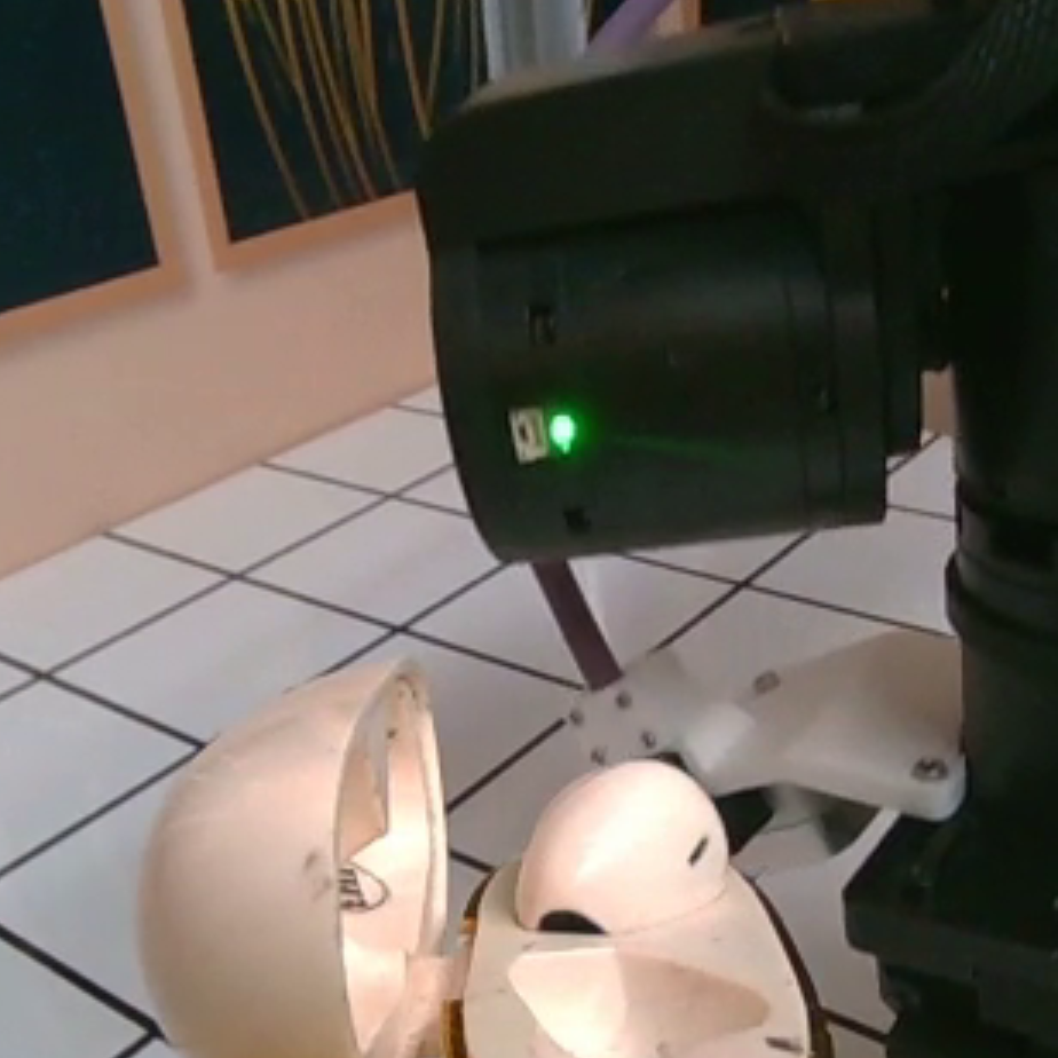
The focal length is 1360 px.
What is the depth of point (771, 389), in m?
0.17
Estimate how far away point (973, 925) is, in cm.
20.3
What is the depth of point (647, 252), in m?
0.17
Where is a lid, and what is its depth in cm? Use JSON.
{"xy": [297, 853], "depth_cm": 6.7}
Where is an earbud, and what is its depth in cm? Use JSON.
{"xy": [630, 843], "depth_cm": 9.5}
